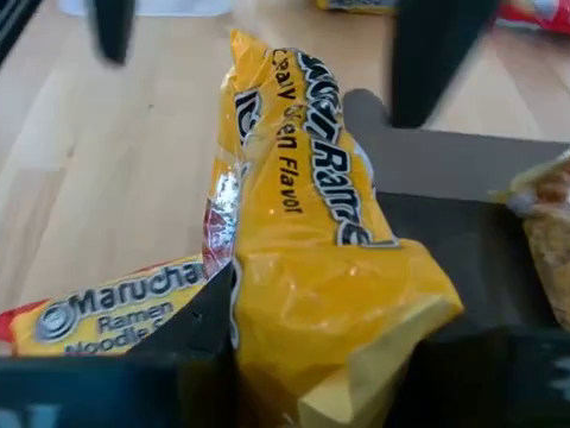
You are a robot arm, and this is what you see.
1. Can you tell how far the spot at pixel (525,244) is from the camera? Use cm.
It's about 27 centimetres away.
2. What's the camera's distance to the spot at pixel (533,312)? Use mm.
246 millimetres.
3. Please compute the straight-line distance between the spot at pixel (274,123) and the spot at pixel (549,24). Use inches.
About 17 inches.
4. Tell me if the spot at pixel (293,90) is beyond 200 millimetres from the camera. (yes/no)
No
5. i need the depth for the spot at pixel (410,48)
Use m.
Maybe 0.10 metres.
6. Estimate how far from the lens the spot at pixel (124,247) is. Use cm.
Somewhere near 23 centimetres.
